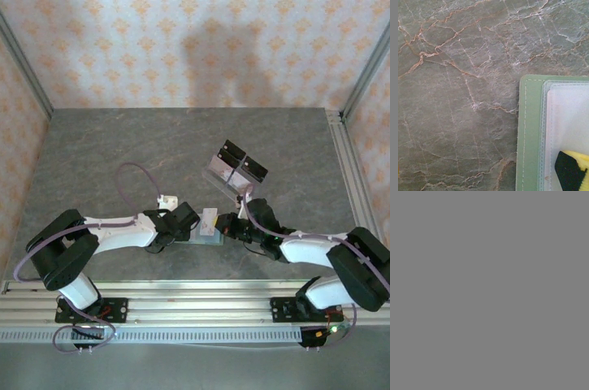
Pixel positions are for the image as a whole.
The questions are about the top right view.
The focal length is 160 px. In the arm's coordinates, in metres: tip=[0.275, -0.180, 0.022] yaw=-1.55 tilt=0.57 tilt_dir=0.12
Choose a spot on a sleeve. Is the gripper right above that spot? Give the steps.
Sleeve: at (576, 120)
Going straight down, the gripper lands at: (478, 154)
Offset right in the image ≈ 0.059 m
Offset up in the image ≈ 0.022 m
Image right, in the arm's axes = (cos(yaw), sin(yaw)) = (cos(-1.55), sin(-1.55)) = (0.021, -1.000)
Image up, in the arm's axes = (-sin(yaw), cos(yaw)) = (1.000, 0.021)
Move = offset right × image right + offset up × image up = 0.059 × (0.021, -1.000) + 0.022 × (1.000, 0.021) = (0.023, -0.059) m
New position = tip + move = (0.275, -0.180) + (0.023, -0.059) = (0.298, -0.239) m
Length of the move = √(0.023² + (-0.059)²) = 0.063 m
Lined up (within 0.02 m)? 0.063 ≥ 0.02, so no
